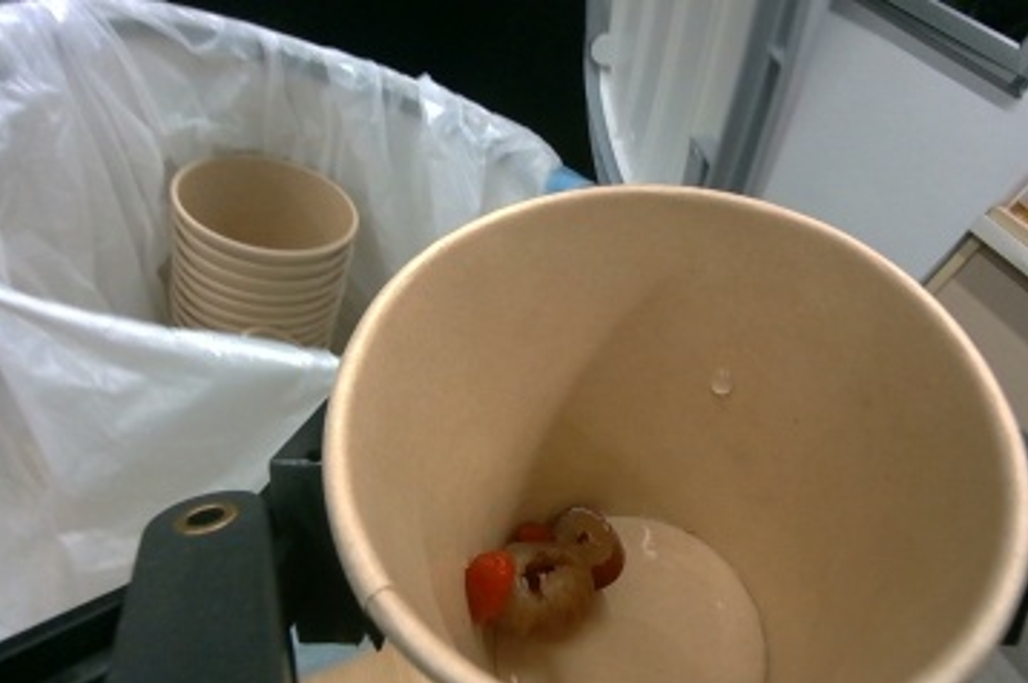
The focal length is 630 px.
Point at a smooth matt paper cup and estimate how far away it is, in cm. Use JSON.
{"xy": [776, 374], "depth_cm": 10.8}
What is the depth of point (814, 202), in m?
1.526
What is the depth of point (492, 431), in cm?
11.1
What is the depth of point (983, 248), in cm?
126.3
